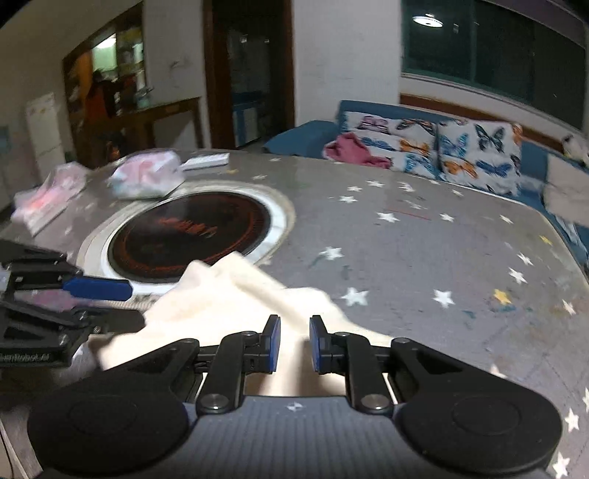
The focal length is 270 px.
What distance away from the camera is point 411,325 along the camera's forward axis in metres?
0.20

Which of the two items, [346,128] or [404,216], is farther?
[346,128]

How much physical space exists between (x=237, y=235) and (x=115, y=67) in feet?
11.52

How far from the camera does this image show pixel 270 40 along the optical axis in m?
2.90

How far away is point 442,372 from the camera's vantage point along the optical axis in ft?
0.21

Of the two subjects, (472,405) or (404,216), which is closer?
(472,405)

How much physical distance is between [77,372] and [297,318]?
0.635ft

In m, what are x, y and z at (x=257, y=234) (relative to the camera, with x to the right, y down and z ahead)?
(-0.047, -0.025, 0.329)

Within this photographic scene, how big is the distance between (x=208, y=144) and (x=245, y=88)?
160.2 centimetres

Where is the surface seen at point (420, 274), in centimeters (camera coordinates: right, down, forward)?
(12.6, 2.0, 25.6)

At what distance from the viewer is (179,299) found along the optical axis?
20.0cm

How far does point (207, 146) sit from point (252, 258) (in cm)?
238.2

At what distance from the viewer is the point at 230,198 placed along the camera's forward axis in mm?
415

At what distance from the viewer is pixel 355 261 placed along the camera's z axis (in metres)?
0.28

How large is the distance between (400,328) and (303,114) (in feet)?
6.54

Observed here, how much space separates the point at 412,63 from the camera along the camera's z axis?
1.81 metres

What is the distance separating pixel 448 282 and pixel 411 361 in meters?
0.21

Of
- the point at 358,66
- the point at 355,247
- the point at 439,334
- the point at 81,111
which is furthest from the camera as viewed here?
the point at 81,111

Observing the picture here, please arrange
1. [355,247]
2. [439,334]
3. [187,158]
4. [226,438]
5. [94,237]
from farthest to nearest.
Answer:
[187,158]
[94,237]
[355,247]
[439,334]
[226,438]

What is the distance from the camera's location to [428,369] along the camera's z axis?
0.07 meters

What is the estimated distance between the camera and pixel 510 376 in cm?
15.0

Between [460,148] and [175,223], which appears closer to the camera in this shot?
[175,223]

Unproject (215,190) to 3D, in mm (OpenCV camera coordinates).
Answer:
(-137, -110, 445)
